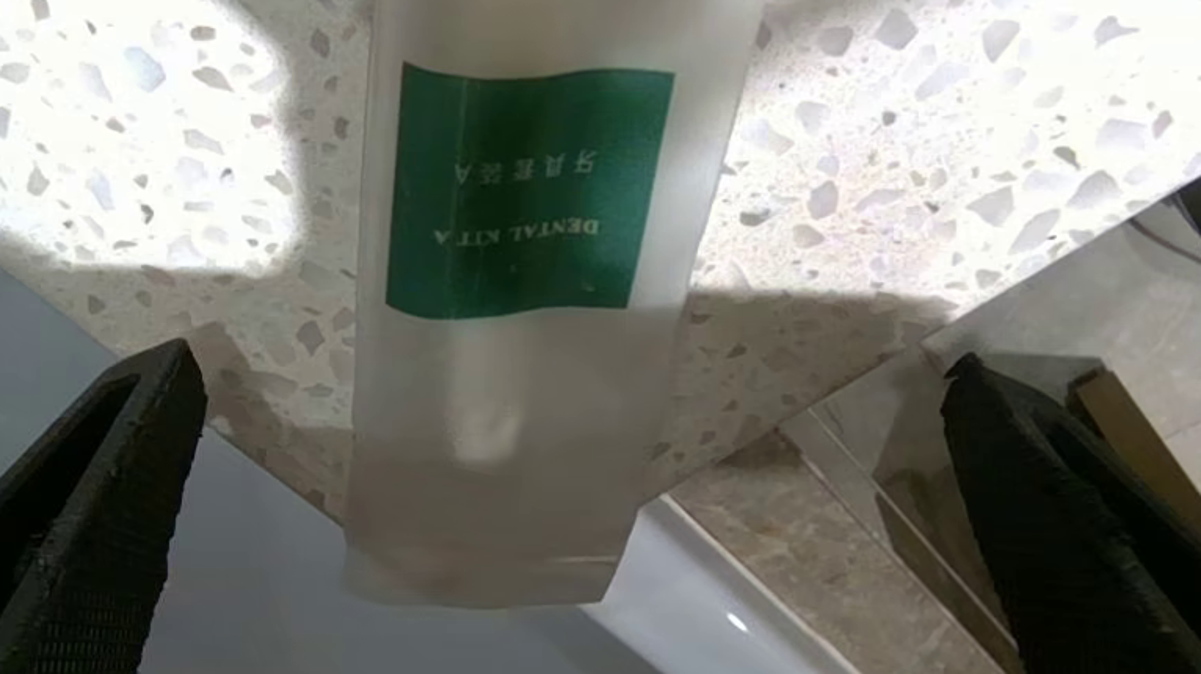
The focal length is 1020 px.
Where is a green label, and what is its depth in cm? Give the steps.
Pixel: (524, 152)
Endpoints: (394, 191), (649, 196)
Apparent span = √((649 − 394)² + (196 − 191)²) = 255 px
Physical span ≈ 2.8 cm
Depth = focal length × physical span ÷ apparent span = 1020 × 2.8 ÷ 255 = 11.2 cm
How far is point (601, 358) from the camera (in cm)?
12.8
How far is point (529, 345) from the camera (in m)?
0.126
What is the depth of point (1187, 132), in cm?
10.9
